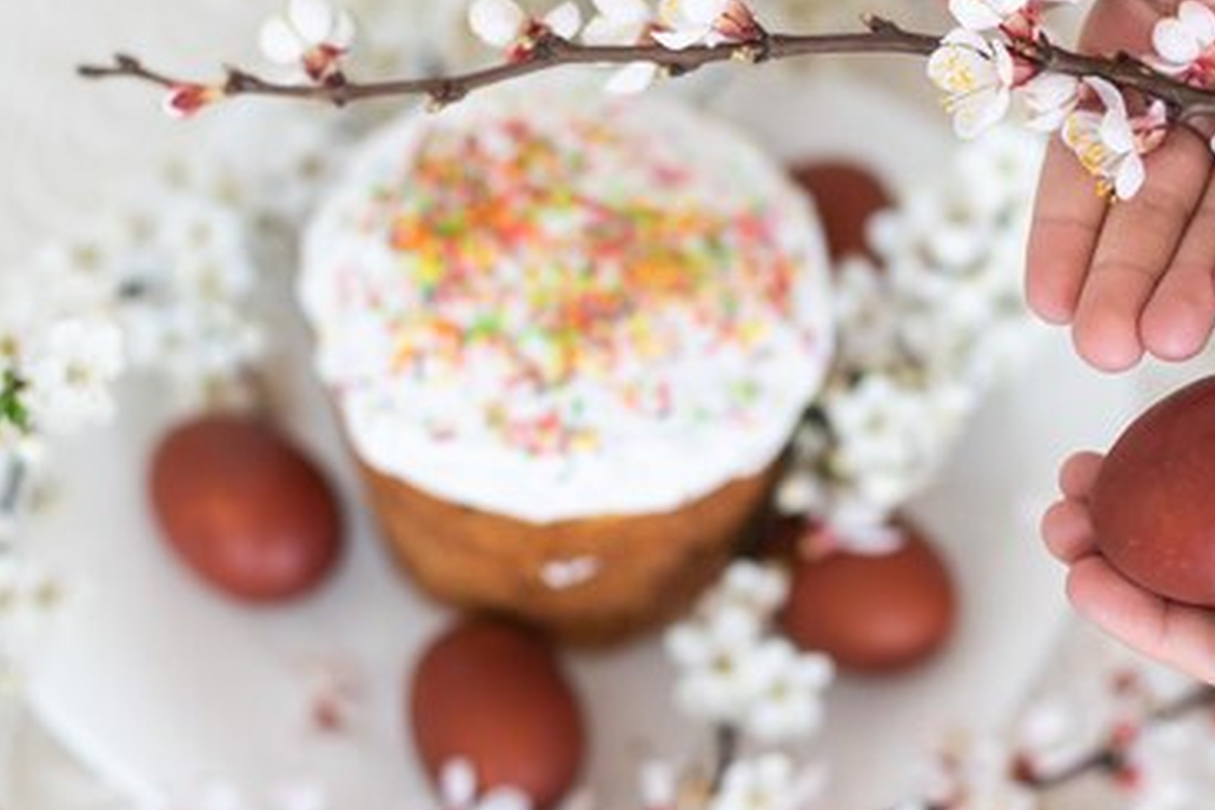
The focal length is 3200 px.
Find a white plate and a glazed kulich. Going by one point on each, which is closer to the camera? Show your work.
White plate: at (363, 639), depth ≈ 74.9 cm
Glazed kulich: at (569, 346), depth ≈ 67.1 cm
Comparison: 67.1 < 74.9
Closer: glazed kulich
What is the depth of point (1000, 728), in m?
0.733
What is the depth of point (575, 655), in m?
0.756
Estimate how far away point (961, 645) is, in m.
0.745
